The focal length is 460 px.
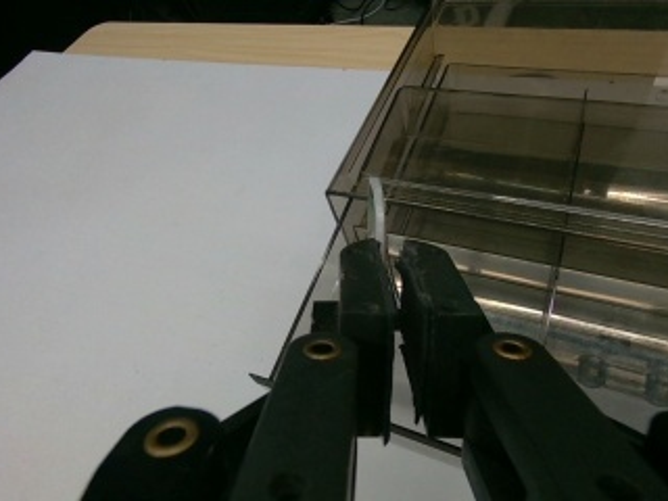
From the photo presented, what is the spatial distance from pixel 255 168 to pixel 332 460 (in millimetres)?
299

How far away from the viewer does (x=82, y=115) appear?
1.407ft

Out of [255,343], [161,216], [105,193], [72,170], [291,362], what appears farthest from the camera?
[72,170]

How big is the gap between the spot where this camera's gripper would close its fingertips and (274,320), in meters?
0.156

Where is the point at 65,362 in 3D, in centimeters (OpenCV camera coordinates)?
(-15.9, 6.6, 27.4)

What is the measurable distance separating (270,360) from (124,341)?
0.095 m

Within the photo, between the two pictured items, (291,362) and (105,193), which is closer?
(291,362)

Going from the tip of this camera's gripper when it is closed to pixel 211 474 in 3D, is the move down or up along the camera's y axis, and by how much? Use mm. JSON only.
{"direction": "down", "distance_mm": 21}

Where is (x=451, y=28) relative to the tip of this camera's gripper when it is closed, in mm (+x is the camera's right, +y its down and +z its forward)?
(44, -114, 105)

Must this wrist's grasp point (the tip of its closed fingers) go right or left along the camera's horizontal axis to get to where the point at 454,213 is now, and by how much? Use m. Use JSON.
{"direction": "right", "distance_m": 0.027}

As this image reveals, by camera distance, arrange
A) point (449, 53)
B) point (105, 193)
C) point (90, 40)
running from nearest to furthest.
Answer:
point (449, 53)
point (105, 193)
point (90, 40)

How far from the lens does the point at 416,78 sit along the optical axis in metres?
0.207

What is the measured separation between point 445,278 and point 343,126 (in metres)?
0.270

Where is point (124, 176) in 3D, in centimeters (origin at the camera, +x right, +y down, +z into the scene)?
(-16.5, -5.8, 36.2)

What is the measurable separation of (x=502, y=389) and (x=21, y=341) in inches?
12.59

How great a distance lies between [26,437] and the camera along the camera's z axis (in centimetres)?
25.2

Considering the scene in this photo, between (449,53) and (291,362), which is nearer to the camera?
(291,362)

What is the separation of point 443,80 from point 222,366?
0.193 m

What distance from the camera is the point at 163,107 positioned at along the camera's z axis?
0.405m

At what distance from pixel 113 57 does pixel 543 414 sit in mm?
545

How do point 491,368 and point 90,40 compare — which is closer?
point 491,368

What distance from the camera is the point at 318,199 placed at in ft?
0.986

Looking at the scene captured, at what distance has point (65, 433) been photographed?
9.75 inches

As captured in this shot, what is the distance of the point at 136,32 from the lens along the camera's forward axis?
1.751ft

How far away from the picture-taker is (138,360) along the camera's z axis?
26.3cm

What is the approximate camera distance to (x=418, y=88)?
204 mm

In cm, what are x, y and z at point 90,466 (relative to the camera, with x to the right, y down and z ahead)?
(-12.3, 11.0, 23.4)
